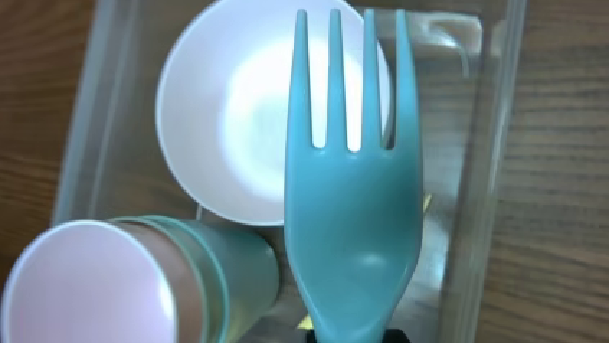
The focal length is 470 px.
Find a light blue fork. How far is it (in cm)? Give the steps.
Location: (353, 192)
Opposite edges: (285, 228), (421, 228)
Size in pixels = 421 − 285 = 136 px
Actual size ≈ 2.6 cm
Distance from the camera = focal length × actual size / size in pixels = 470 × 2.6 / 136 = 9.0 cm
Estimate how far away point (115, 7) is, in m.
0.216
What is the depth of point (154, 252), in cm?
16.7
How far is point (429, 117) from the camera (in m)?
0.271
